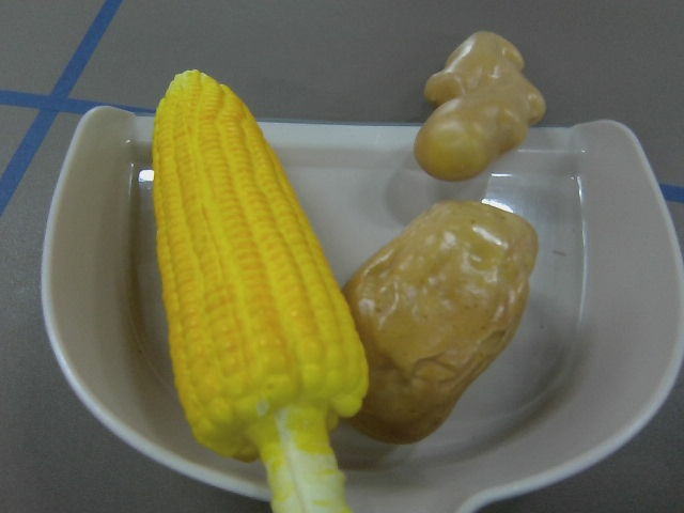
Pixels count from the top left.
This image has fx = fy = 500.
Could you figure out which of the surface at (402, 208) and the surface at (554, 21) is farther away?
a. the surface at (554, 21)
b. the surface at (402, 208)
a. the surface at (554, 21)
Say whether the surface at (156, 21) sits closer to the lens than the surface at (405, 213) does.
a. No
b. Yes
a. No
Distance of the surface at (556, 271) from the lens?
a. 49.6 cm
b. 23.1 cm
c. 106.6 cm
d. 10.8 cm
b. 23.1 cm
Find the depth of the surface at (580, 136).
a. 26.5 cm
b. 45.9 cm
a. 26.5 cm
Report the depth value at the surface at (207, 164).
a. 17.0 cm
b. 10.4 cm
a. 17.0 cm
